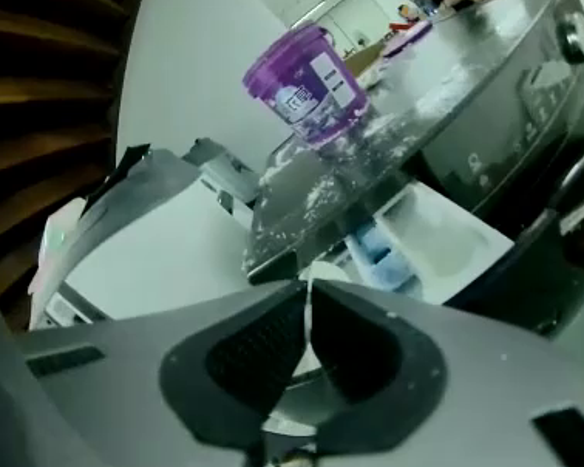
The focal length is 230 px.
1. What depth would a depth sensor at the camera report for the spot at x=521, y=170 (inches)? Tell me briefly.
The distance from the camera to the spot at x=521, y=170 is 6.5 inches.
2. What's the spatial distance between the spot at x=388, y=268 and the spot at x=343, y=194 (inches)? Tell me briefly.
The straight-line distance between the spot at x=388, y=268 and the spot at x=343, y=194 is 3.0 inches.
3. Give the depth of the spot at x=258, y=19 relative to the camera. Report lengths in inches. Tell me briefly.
The distance between the lens and the spot at x=258, y=19 is 42.1 inches.
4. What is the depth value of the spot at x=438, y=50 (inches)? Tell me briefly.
The spot at x=438, y=50 has a depth from the camera of 9.7 inches.
